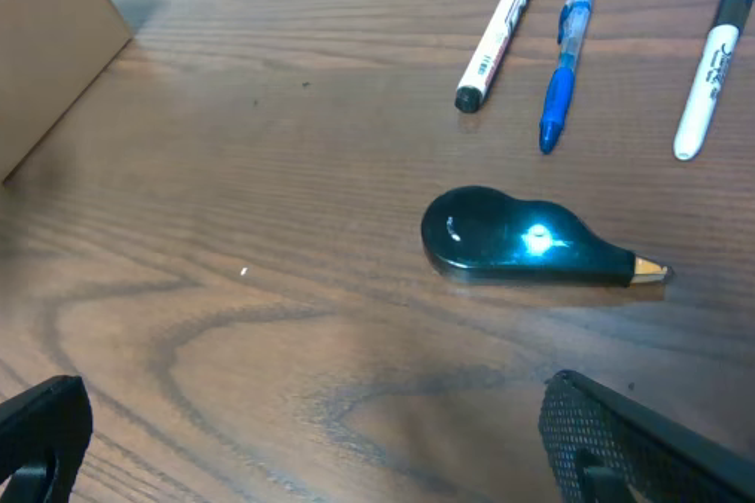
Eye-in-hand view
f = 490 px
* **Image-frame vertical shift to point the gripper at the pens near (565,67):** up
* **the pens near (565,67) left-right relation to gripper:** right
* **the dispenser near (523,243) side relative to gripper (left/right):** right
